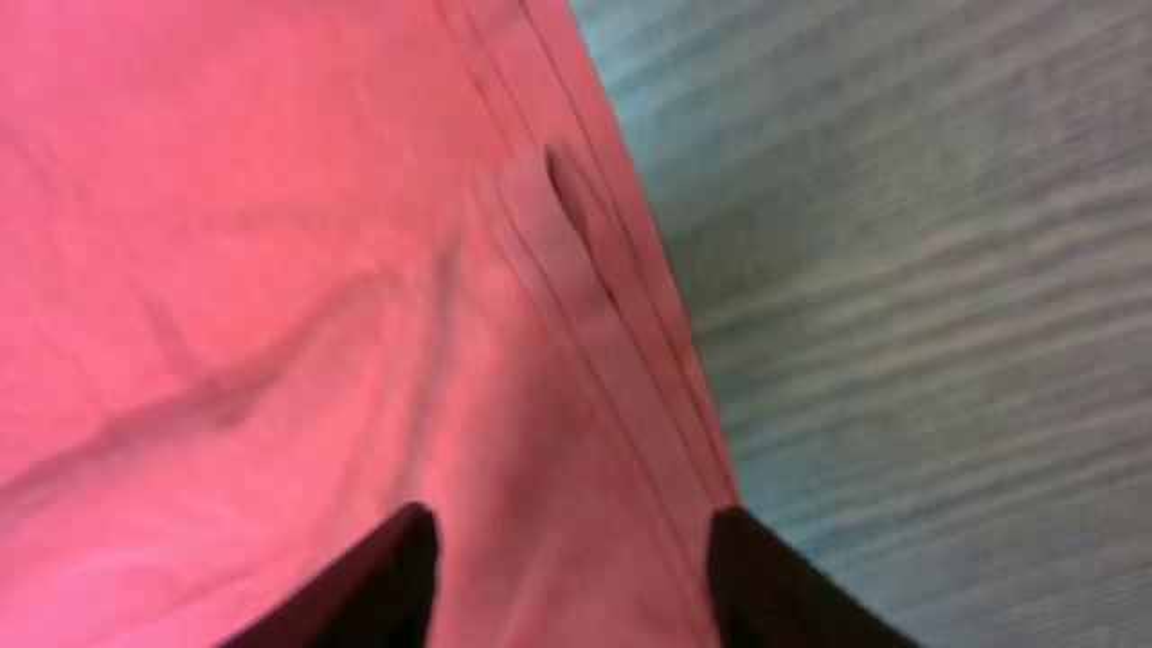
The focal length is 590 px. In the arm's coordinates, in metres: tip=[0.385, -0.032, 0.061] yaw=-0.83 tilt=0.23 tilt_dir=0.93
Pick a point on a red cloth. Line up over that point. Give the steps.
Red cloth: at (342, 321)
Going straight down, the gripper lands at: (582, 399)
Offset right in the image: about -0.067 m
Offset up in the image: about 0.021 m
Image right, in the arm's axes = (cos(yaw), sin(yaw)) = (cos(-0.83), sin(-0.83)) = (0.675, -0.738)
Image up, in the arm's axes = (-sin(yaw), cos(yaw)) = (0.738, 0.675)
Move = offset right * image right + offset up * image up = -0.067 * (0.675, -0.738) + 0.021 * (0.738, 0.675) = (-0.030, 0.064) m
Target = tip + move = (0.385, -0.032) + (-0.030, 0.064) = (0.355, 0.032) m
Distance to move = sqrt((-0.030)^2 + 0.064^2) = 0.071 m
Lined up before moving (within 0.02 m)? 0.071 >= 0.02, so no
